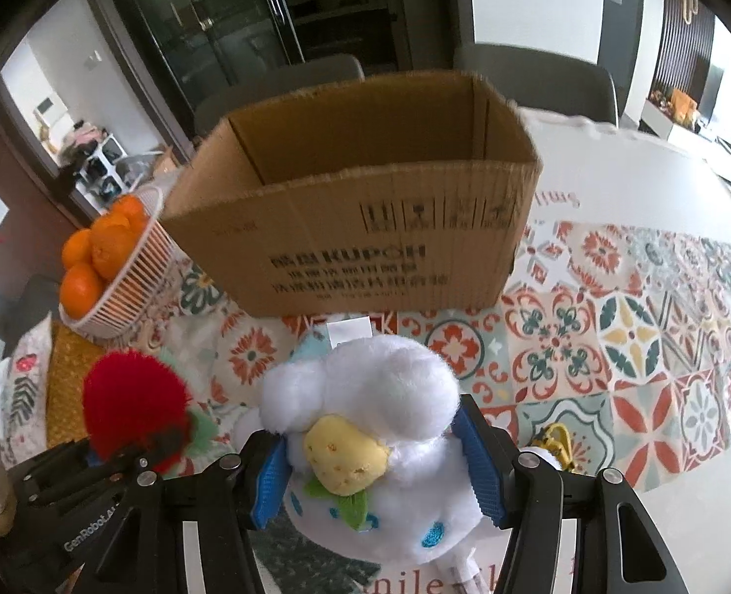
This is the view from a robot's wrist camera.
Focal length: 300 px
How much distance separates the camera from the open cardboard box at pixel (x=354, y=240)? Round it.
Roughly 7 in from the viewpoint.
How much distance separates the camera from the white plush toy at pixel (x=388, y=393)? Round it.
Roughly 3 in from the viewpoint.
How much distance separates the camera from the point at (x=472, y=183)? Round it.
Roughly 5 in from the viewpoint.
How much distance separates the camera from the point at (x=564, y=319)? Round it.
Roughly 9 in from the viewpoint.
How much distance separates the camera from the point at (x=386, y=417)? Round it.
Roughly 3 in from the viewpoint.
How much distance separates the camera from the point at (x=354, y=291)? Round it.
Roughly 9 in from the viewpoint.
